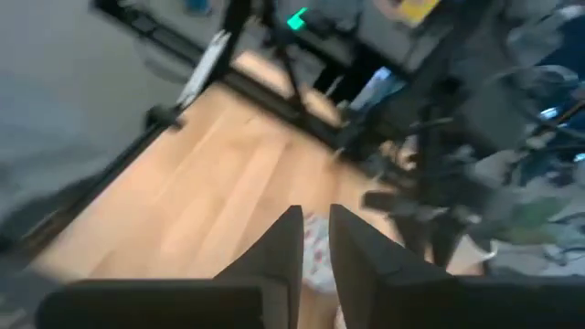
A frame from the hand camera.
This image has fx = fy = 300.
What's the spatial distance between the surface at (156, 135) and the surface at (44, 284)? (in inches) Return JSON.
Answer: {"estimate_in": 12.4}
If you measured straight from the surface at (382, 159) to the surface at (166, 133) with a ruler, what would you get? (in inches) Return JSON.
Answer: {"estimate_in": 18.6}
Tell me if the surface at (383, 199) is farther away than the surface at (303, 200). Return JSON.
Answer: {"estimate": false}
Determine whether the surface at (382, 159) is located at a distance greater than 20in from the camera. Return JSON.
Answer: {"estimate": true}
